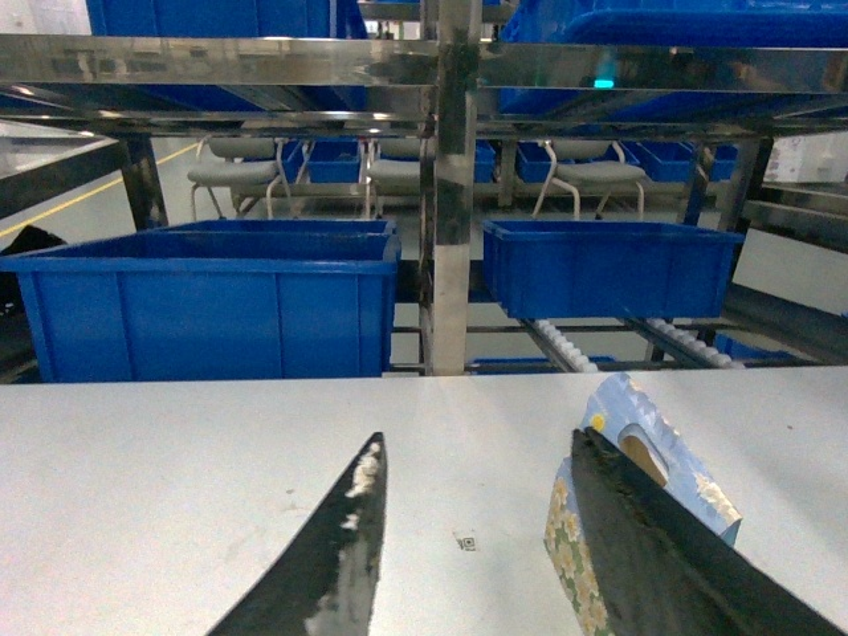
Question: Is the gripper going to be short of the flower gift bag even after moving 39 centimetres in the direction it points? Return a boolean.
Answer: false

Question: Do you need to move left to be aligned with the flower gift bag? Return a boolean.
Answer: false

